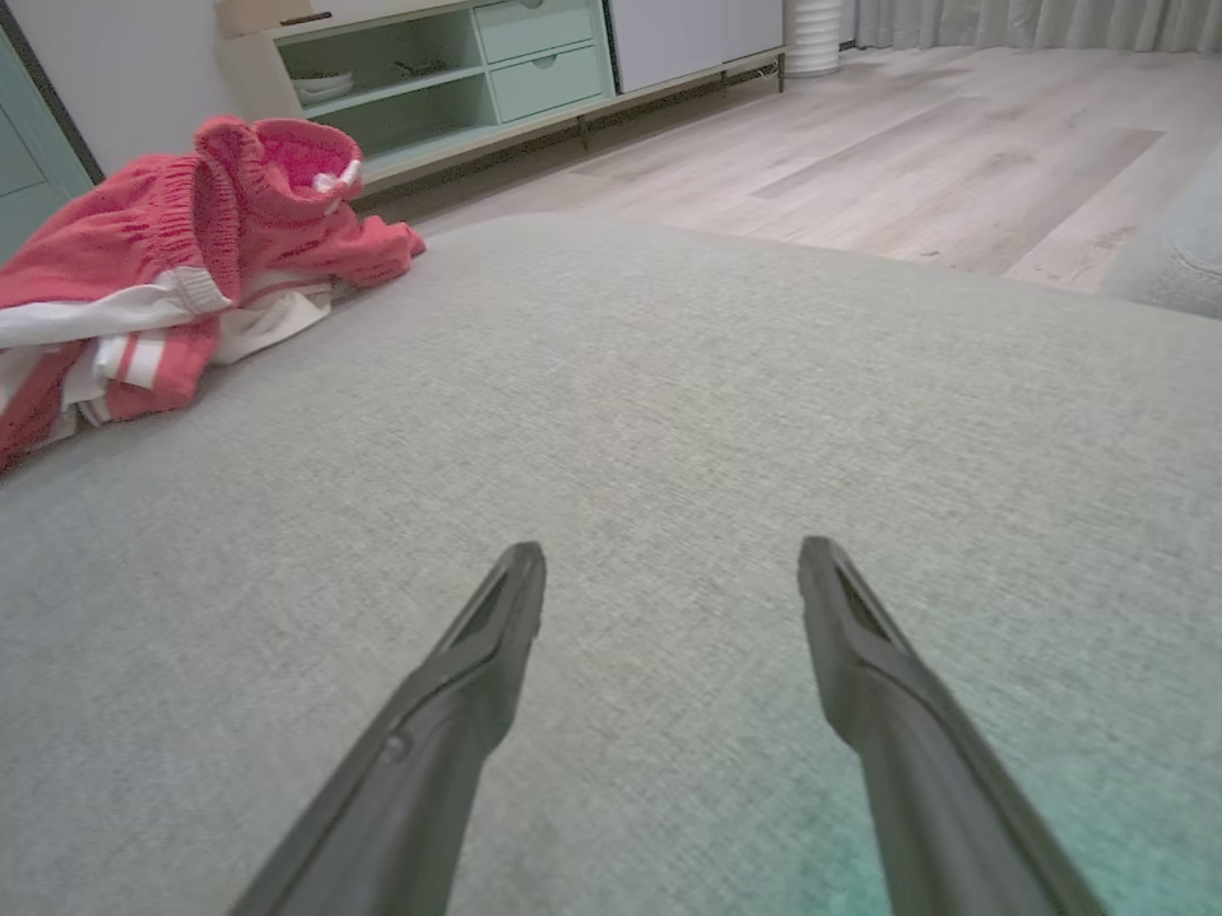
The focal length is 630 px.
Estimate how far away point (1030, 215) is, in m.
1.27
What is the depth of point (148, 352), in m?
0.26
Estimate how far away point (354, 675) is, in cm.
14.5
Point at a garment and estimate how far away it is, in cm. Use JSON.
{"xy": [181, 269], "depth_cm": 26.5}
